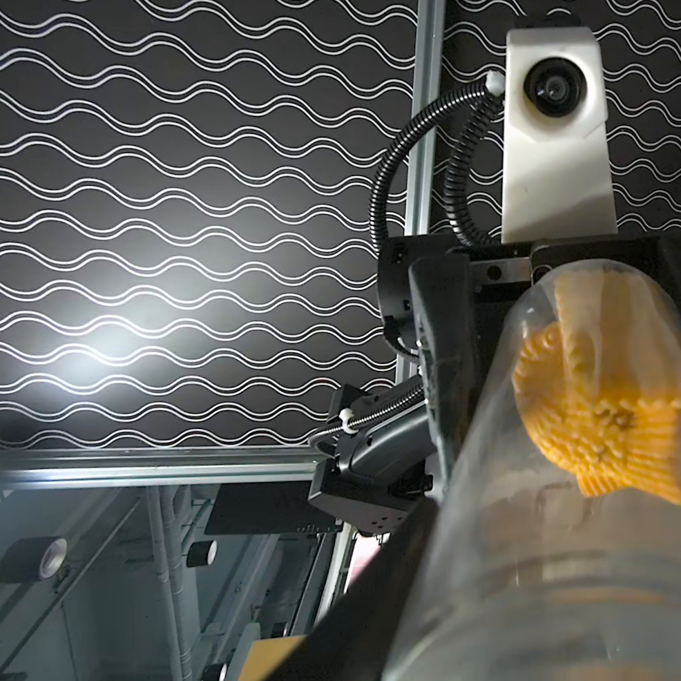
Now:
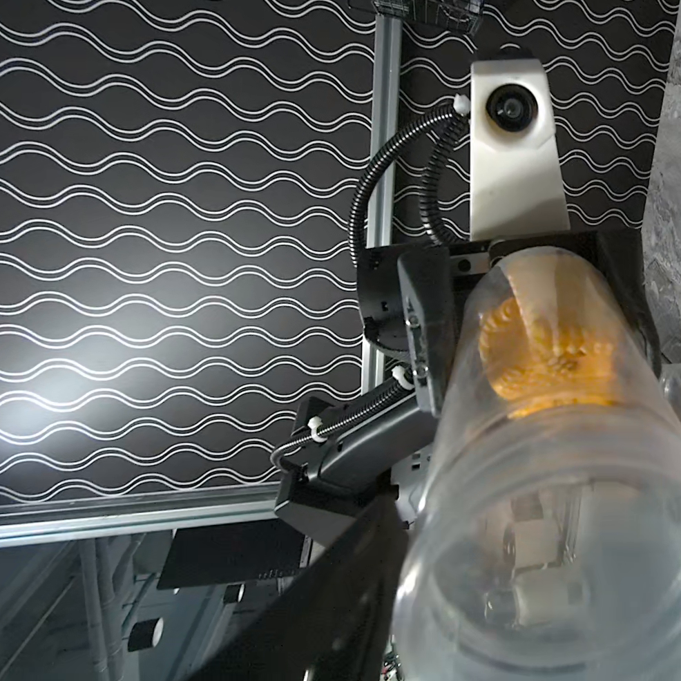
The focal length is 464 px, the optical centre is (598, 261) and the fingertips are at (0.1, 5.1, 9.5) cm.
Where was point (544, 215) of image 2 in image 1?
[591, 212]
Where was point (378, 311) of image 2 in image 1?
[399, 309]
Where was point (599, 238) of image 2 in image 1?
[662, 247]
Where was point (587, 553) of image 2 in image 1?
out of view
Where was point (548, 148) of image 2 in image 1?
[597, 136]
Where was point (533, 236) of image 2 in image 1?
[582, 241]
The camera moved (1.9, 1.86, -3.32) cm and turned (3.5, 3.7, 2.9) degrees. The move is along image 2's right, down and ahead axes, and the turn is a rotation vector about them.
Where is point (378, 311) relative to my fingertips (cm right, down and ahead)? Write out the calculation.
Match in image 1: (399, 309)
Lens distortion: small
Corrected for the turn = (399, 309) rotated by (-3.5, -3.7, -2.9) degrees = (364, 351)
Parallax in y = 351 - 311 = 40 px
Pixels from centre = 351 - 261 = 90 px
Depth = (focal length × move down - pixels from centre × move ahead) / parallax = (464 × 1.86 - 90 × (-3.32)) / 40 = (863.04 - (-298.8)) / 40 = 1161.84 / 40 = 29.0 cm
Right of the camera ≈ -13.8 cm
Down from the camera ≈ 2.9 cm
From the fingertips = (right, down, depth) - fingertips = (-13.8, 2.9, 29.0) - (0.1, 5.1, 9.5) = (-13.9, -2.2, 19.5) cm
If I closed now, would that point be between the fingertips? no
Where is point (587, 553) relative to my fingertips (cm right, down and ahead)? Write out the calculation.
Match in image 1: out of view, so can't triangulate
Depth by eye ≈ 8.6 cm
Right of the camera ≈ -0.2 cm
Down from the camera ≈ 5.0 cm
From the fingertips = (right, down, depth) - fingertips = (-0.2, 5.0, 8.6) - (0.1, 5.1, 9.5) = (-0.3, -0.1, -0.9) cm
If I closed now, would that point be between the fingertips? yes
